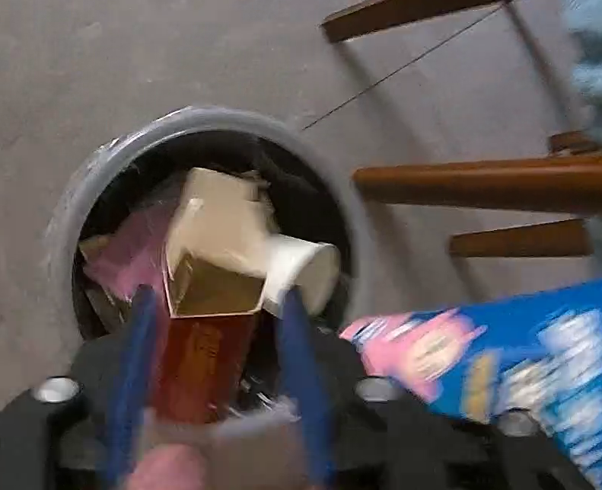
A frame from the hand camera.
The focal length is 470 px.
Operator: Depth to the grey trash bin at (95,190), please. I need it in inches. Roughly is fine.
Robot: Roughly 11 inches.
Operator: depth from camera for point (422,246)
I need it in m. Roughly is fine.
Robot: Close to 0.69 meters.
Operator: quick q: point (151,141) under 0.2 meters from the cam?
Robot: No
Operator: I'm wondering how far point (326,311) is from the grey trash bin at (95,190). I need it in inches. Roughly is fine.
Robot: I'd say 8 inches.
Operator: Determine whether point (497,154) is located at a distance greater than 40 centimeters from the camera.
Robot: Yes
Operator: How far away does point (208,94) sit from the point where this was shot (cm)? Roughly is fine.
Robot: It's roughly 54 centimeters from the lens.
